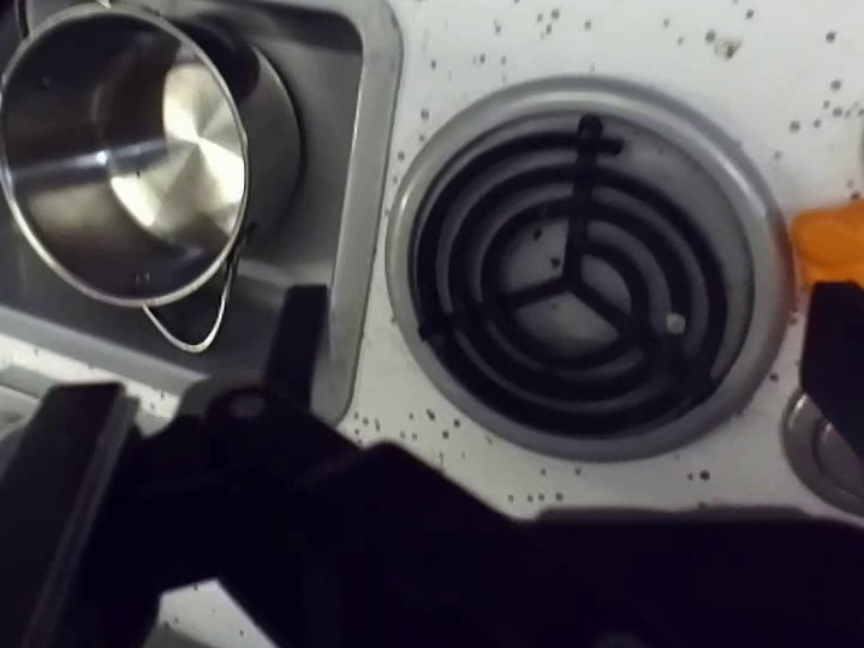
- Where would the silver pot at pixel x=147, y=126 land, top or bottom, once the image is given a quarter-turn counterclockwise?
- Bottom.
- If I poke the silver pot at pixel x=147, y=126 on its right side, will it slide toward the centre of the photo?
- No.
